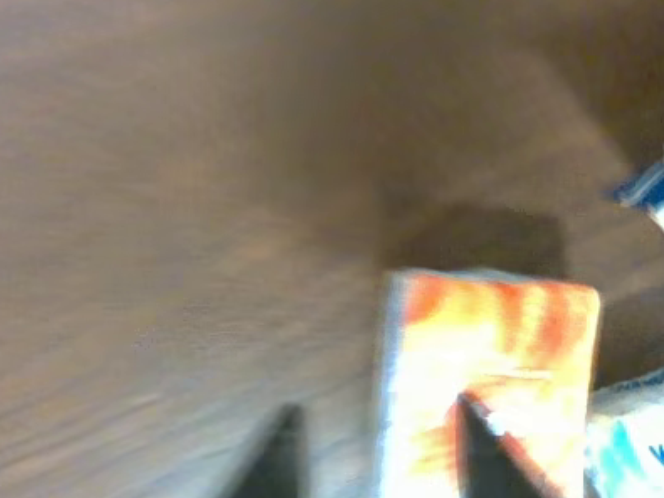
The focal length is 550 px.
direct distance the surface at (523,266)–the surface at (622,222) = 34mm
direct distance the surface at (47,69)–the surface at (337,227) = 107mm
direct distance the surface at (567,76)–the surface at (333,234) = 89mm
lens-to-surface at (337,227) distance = 173mm
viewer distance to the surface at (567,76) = 168mm
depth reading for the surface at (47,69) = 182mm
